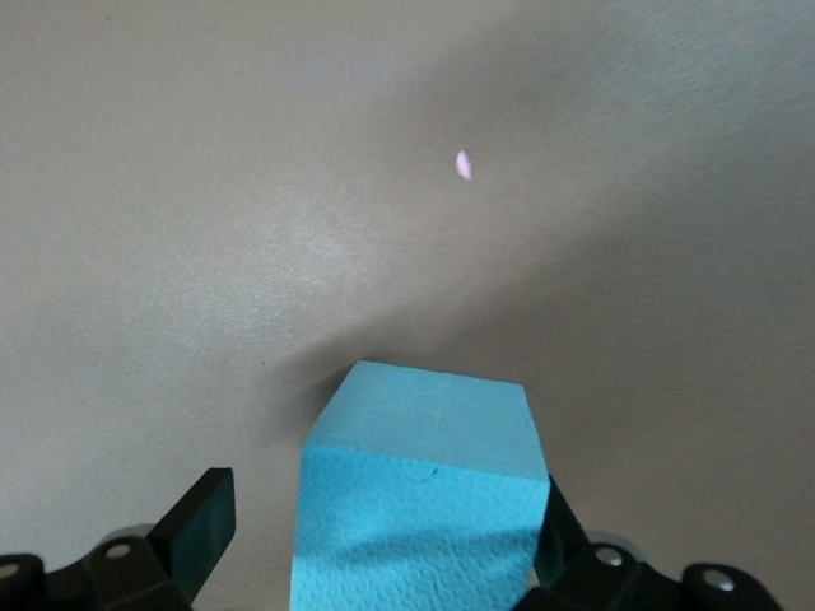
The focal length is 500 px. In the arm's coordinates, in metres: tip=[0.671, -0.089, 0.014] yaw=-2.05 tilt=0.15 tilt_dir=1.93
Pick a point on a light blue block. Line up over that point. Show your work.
Light blue block: at (419, 504)
Where the gripper would land: (380, 497)
Gap right in the image: about 0.016 m
Gap up in the image: about 0.023 m
Image right, in the arm's axes = (cos(yaw), sin(yaw)) = (cos(-2.05), sin(-2.05)) = (-0.461, -0.887)
Image up, in the arm's axes = (-sin(yaw), cos(yaw)) = (0.887, -0.461)
Move = gap right * image right + gap up * image up = 0.016 * (-0.461, -0.887) + 0.023 * (0.887, -0.461) = (0.013, -0.025) m
Goal = tip + move = (0.671, -0.089) + (0.013, -0.025) = (0.684, -0.114) m
Distance to move = sqrt(0.013^2 + (-0.025)^2) = 0.028 m
Lined up before moving (within 0.02 m)? 0.028 >= 0.02, so no
